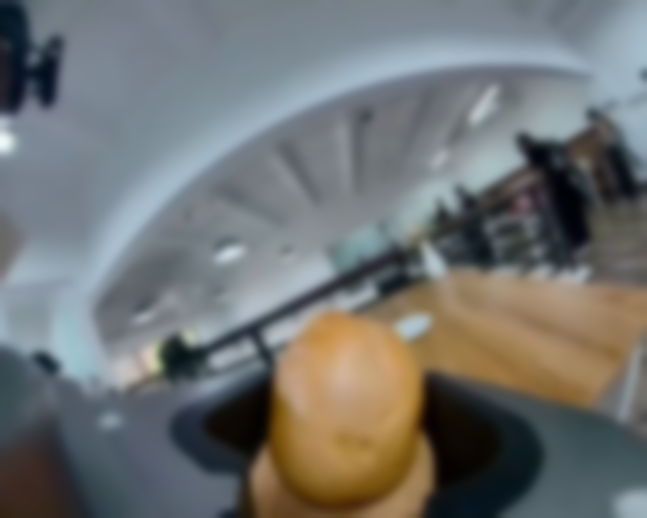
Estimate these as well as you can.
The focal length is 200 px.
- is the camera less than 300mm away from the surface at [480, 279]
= No.
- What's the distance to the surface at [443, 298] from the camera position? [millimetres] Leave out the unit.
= 629
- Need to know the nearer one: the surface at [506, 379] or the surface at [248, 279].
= surface at [506, 379]
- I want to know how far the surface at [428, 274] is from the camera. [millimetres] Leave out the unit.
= 915
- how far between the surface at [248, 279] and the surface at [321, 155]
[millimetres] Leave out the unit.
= 5032
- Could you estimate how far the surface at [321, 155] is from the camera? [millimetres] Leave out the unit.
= 4492
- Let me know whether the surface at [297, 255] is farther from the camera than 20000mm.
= No.
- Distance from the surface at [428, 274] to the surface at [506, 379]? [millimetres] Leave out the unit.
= 777
